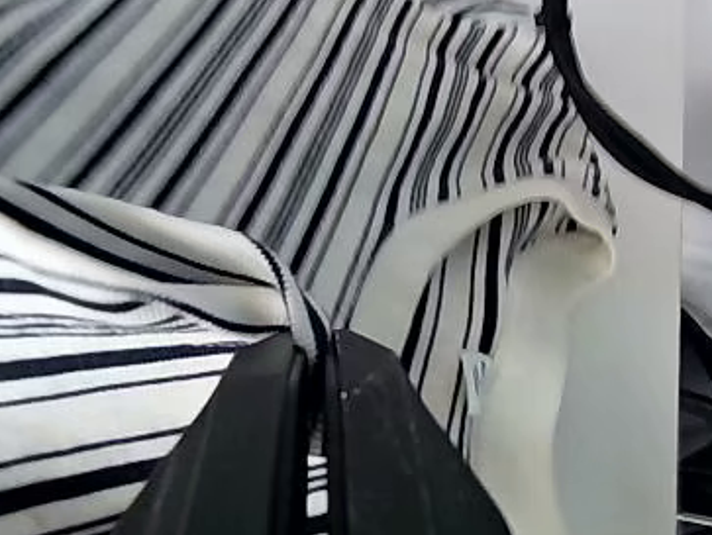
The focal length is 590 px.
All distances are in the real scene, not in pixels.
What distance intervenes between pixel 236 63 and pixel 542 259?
0.374 feet

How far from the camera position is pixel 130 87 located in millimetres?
168

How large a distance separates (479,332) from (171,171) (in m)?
0.096

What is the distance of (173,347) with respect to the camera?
11.2 cm

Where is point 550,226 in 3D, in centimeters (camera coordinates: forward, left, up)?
(19.6, -6.3, 1.3)

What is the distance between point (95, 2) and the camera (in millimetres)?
178

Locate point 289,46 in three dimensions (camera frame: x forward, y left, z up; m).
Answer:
(0.204, 0.022, 0.073)

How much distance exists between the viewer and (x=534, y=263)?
188 millimetres

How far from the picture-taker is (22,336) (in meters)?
0.107

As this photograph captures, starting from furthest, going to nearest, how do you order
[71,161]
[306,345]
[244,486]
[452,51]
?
[452,51]
[71,161]
[306,345]
[244,486]

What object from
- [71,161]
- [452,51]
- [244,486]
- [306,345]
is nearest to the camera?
[244,486]

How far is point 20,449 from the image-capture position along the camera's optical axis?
101mm

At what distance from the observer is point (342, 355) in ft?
0.267

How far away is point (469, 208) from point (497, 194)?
0.012 m

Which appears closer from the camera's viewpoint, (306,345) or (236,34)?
(306,345)

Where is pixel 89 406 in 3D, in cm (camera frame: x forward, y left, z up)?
(10.5, 4.9, -2.5)

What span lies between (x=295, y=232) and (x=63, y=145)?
0.063 m

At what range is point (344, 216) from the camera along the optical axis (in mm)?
180

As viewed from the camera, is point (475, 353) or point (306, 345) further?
point (475, 353)

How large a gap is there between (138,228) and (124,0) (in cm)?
10.3

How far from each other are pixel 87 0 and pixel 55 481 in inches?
5.52

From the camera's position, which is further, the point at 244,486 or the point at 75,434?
the point at 75,434

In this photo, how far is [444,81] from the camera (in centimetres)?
22.6
